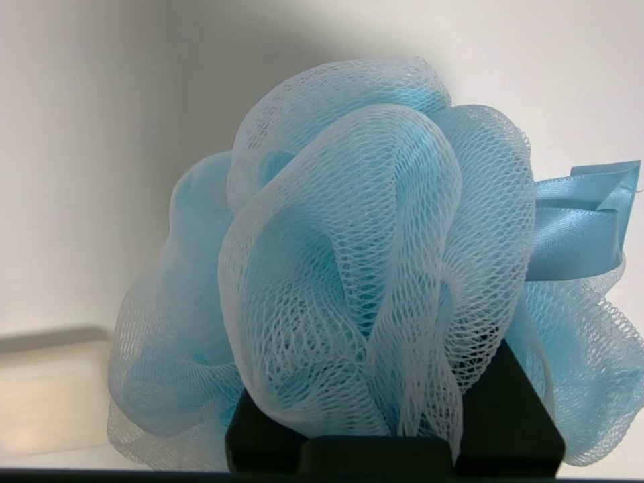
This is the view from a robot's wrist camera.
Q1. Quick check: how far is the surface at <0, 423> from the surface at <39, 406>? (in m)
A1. 0.045 metres

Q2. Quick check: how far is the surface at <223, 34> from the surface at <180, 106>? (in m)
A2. 0.047 metres

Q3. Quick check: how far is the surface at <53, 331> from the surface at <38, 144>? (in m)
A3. 0.115 metres

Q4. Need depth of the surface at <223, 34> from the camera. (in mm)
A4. 245 millimetres

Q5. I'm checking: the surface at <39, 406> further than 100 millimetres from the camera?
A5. yes

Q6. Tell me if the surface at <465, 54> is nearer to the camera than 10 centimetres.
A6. no

